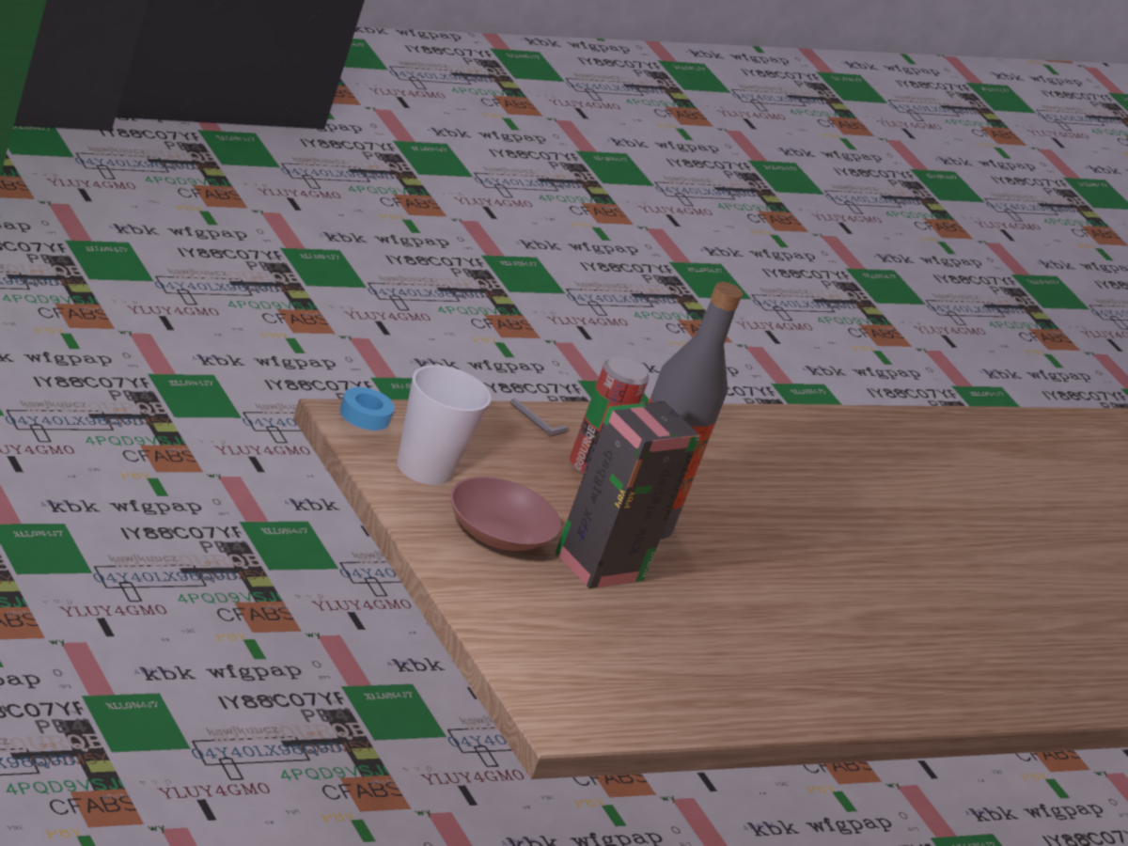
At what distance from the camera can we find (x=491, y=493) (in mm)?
3822

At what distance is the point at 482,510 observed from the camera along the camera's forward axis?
380.9cm

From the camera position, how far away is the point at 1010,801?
17.351ft

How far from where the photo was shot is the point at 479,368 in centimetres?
591.1

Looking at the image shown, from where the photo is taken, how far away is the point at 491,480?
3821 millimetres

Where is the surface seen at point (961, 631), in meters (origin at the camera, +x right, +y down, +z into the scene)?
(0.439, 0.230, 3.916)

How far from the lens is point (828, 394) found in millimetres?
6218

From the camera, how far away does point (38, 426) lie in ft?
17.506

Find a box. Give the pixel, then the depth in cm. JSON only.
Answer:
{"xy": [627, 493], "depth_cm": 369.3}

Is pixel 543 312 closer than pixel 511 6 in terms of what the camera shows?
Yes

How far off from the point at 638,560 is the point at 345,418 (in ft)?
1.227

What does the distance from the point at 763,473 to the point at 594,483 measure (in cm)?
40.4

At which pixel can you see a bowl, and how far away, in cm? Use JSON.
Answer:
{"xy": [504, 513], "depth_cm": 381.8}

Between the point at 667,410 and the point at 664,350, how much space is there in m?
2.441

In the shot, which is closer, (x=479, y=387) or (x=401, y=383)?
(x=479, y=387)

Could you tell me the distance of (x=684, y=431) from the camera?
12.147 ft

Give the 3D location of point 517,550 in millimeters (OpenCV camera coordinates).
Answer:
(-49, 135, 3747)

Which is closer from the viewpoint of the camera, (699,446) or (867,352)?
(699,446)

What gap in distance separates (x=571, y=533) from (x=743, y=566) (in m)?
0.229
